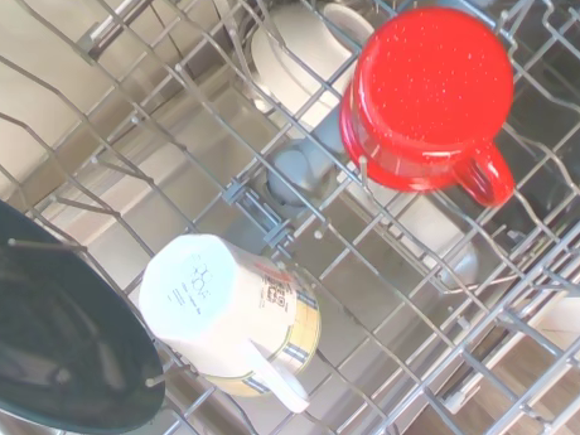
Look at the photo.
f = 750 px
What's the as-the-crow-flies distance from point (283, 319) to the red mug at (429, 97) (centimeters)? Just about 13.8 cm.
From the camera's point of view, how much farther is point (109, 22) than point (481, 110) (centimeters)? Point (109, 22) is 17.9 cm farther back.
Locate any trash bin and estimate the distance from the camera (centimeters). No trash bin in view, so I can't say.
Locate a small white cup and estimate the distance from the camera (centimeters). (228, 317), 37.5 cm
